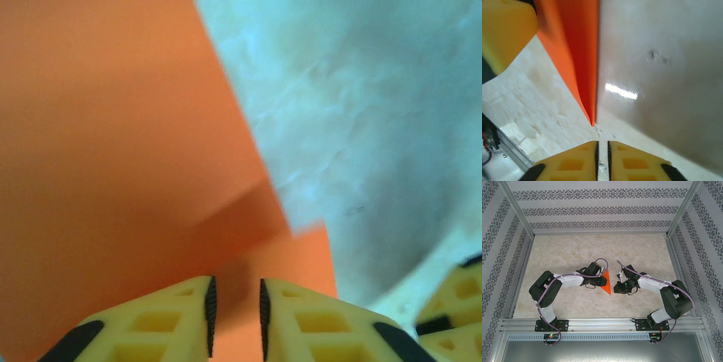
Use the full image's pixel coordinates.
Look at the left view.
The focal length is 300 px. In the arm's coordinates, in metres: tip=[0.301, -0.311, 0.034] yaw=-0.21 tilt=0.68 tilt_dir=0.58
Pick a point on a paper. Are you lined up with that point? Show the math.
Paper: at (113, 152)
Spot straight below the gripper: (213, 276)
Gap right in the image ≈ -0.035 m
Gap up in the image ≈ 0.045 m
Image right, in the arm's axes = (cos(yaw), sin(yaw)) = (cos(-0.21), sin(-0.21)) = (0.978, -0.208)
Image up, in the arm's axes = (-sin(yaw), cos(yaw)) = (0.208, 0.978)
Move = gap right × image right + gap up × image up = -0.035 × (0.978, -0.208) + 0.045 × (0.208, 0.978) = (-0.025, 0.051) m
Target = tip + move = (0.301, -0.311) + (-0.025, 0.051) = (0.276, -0.260) m
Distance to move = √((-0.025)² + 0.051²) = 0.057 m
Lined up (within 0.02 m)? 0.057 ≥ 0.02, so no
